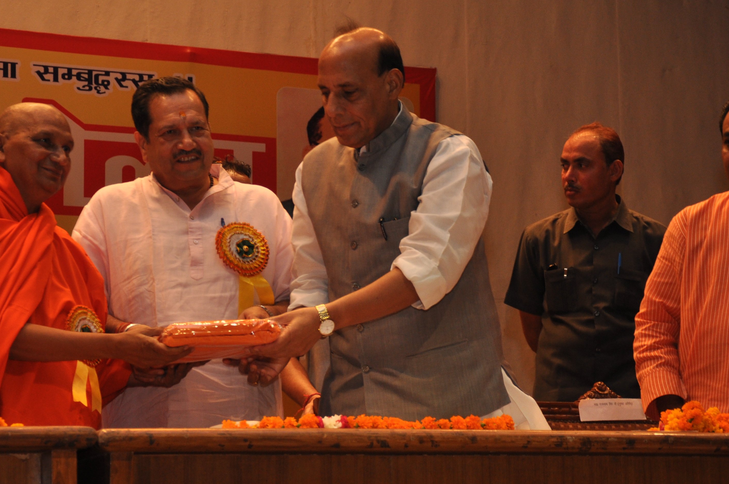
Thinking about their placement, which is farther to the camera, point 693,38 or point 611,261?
point 693,38

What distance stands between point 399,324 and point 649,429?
0.69 metres

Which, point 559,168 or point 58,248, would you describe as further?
point 559,168

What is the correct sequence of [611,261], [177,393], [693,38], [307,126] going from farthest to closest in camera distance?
1. [693,38]
2. [307,126]
3. [611,261]
4. [177,393]

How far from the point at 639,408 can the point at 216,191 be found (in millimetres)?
1491

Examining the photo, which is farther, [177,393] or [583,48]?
[583,48]

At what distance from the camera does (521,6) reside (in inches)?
227

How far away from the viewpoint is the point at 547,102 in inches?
227

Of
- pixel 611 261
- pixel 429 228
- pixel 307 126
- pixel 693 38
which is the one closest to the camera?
pixel 429 228

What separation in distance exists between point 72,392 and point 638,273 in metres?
2.32

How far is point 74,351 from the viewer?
8.80ft

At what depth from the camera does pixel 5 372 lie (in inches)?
108

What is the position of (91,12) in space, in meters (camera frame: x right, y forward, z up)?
(-1.30, 4.91, 1.10)

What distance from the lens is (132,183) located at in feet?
10.6

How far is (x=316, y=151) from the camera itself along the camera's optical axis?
2.93 m

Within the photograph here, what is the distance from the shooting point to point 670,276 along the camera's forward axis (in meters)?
3.25

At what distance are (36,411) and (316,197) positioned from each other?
0.94 m

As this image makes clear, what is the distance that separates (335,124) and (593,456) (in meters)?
1.17

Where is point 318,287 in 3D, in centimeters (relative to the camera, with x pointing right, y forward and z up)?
(-13, 285, -13)

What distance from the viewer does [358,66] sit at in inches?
107

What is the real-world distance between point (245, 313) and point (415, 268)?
679 mm

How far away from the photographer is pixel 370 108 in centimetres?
271

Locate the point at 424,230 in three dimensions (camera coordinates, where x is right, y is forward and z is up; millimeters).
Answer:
(148, 2563, 29)
